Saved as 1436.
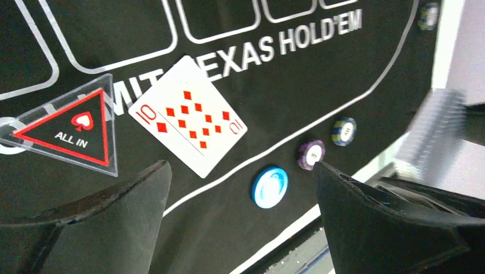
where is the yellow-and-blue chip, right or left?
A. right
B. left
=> A
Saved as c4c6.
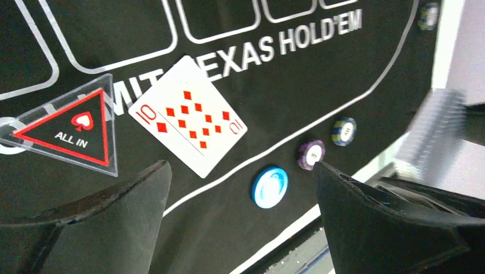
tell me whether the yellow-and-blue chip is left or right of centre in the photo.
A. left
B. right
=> B
